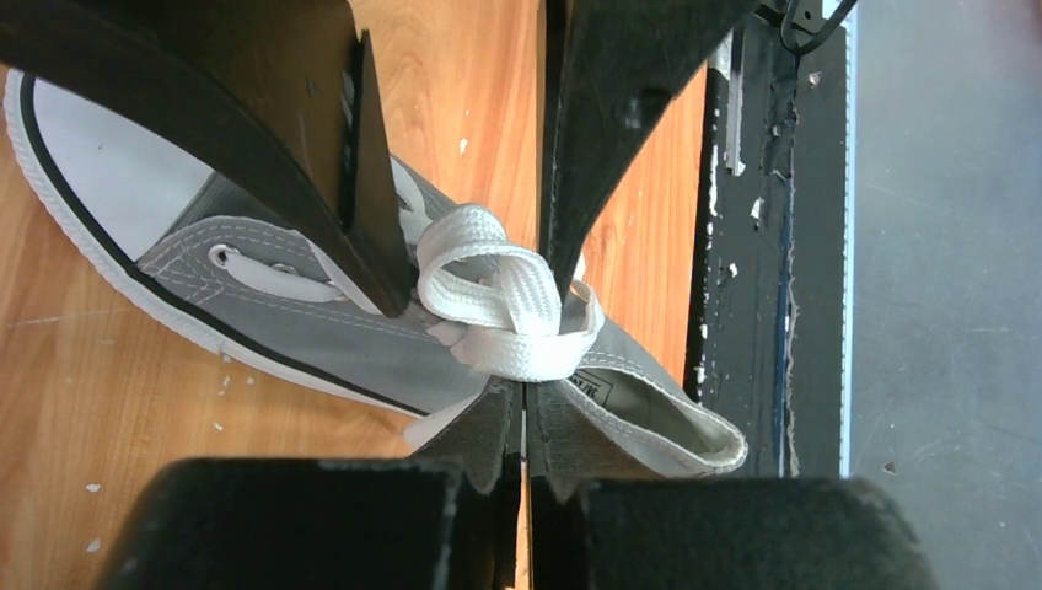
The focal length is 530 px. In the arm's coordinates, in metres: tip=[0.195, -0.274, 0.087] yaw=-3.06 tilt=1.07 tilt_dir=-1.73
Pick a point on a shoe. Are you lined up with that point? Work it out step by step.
Shoe: pixel (186, 245)
Where the gripper would land if lowered vertically: (525, 362)
Offset right in the image ≈ -0.089 m
Offset up in the image ≈ 0.031 m
Image right, in the arm's axes = (cos(yaw), sin(yaw)) = (cos(-3.06), sin(-3.06)) = (-0.997, -0.082)
Image up, in the arm's axes = (-sin(yaw), cos(yaw)) = (0.082, -0.997)
Move = offset right * image right + offset up * image up = -0.089 * (-0.997, -0.082) + 0.031 * (0.082, -0.997) = (0.091, -0.024) m
New position = tip + move = (0.195, -0.274) + (0.091, -0.024) = (0.286, -0.298) m
Distance to move = sqrt(0.091^2 + (-0.024)^2) = 0.094 m
Lined up (within 0.02 m)? 0.094 >= 0.02, so no
